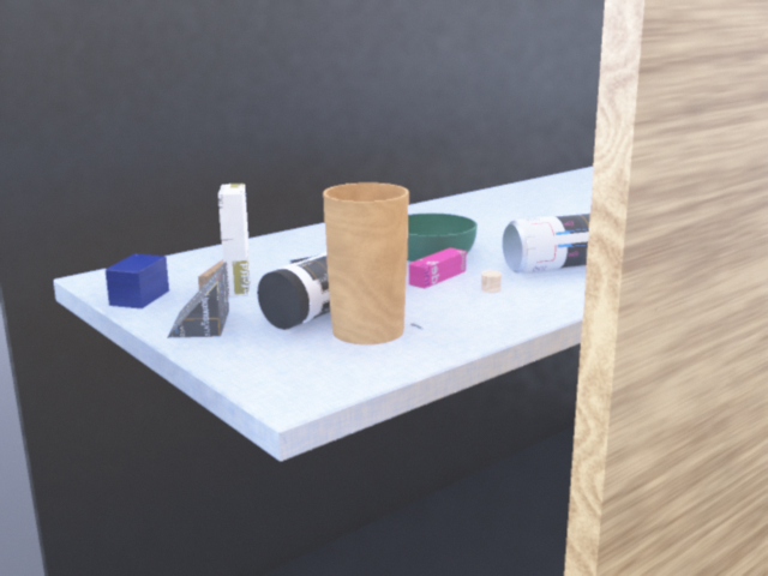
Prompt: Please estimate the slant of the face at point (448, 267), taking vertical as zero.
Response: Approx. 1°

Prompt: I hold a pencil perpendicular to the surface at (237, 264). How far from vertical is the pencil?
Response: Approx. 90°

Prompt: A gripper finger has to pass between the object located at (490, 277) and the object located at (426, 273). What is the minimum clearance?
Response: Approx. 5.1cm

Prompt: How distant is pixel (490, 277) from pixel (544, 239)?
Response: Approx. 9.7cm

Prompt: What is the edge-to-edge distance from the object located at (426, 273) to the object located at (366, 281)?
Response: Approx. 10.7cm

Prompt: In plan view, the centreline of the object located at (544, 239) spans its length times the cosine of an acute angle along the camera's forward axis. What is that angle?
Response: Approx. 72°

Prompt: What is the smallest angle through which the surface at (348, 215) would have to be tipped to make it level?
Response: Approx. 89°

